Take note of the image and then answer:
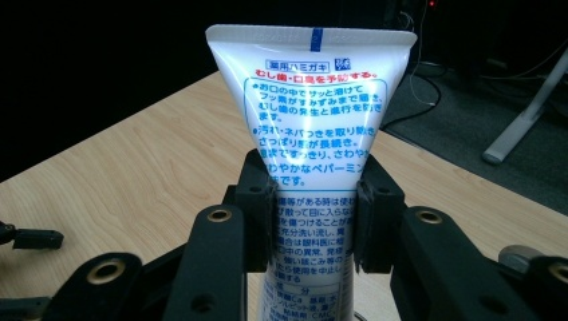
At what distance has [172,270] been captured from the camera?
0.07m

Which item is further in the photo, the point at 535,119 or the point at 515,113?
the point at 515,113

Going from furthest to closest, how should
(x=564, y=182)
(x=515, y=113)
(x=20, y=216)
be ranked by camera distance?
(x=515, y=113) > (x=564, y=182) > (x=20, y=216)

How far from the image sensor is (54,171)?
414 mm

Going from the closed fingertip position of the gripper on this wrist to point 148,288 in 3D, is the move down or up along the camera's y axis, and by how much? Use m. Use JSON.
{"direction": "down", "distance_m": 0.022}

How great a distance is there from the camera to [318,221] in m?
0.08

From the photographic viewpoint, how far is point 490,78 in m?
1.58

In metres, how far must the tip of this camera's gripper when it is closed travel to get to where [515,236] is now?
0.29

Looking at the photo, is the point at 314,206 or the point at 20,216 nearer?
the point at 314,206

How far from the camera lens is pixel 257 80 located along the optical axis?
0.09 m

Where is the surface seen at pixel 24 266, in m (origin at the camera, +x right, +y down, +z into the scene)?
(-0.281, 0.116, 0.314)

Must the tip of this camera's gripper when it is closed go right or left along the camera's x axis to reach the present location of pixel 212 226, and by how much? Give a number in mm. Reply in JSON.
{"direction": "left", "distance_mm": 26}

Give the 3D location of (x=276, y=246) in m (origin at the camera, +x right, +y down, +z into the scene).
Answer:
(-0.002, 0.026, 0.086)

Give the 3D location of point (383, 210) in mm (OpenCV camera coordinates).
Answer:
(26, 13, 77)

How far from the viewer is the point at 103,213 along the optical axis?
354 millimetres

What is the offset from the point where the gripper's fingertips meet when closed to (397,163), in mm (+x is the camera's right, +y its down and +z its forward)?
(135, -2, 256)

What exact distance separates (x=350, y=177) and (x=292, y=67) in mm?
37

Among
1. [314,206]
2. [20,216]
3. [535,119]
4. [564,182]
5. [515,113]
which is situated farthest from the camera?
[515,113]

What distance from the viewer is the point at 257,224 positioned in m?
0.08

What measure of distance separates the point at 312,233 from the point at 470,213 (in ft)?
0.98

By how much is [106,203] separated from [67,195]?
0.06 m

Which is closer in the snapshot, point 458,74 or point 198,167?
point 198,167

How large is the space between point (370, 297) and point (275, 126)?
0.23 meters

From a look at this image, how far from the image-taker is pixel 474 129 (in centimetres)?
134.4

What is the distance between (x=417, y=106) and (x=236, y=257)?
5.352ft

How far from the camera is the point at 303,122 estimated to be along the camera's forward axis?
0.09m

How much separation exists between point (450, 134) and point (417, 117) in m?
0.18
